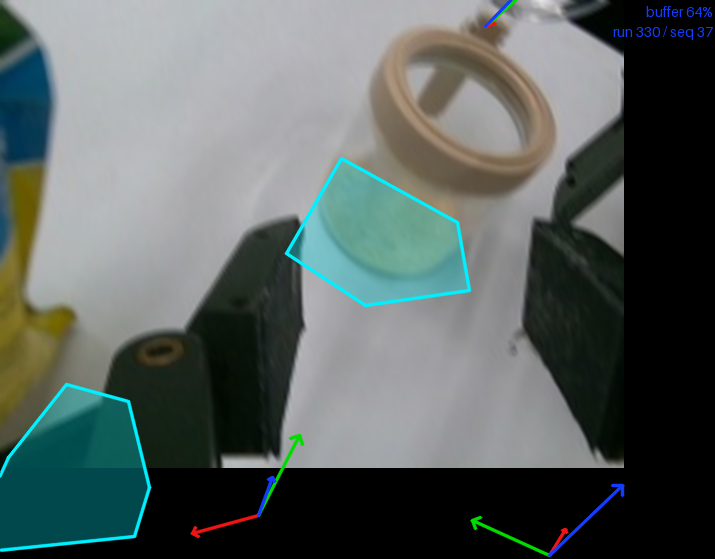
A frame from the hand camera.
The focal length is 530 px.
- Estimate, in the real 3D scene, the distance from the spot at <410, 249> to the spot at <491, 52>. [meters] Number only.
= 0.097
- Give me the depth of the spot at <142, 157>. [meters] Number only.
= 0.268
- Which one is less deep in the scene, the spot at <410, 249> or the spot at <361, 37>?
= spot at <410, 249>
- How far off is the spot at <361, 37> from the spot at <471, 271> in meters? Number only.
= 0.179
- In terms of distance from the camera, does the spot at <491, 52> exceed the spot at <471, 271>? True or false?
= False
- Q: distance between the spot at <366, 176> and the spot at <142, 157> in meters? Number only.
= 0.112
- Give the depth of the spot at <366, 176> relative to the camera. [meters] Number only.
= 0.234
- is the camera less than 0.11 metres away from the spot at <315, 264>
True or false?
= False
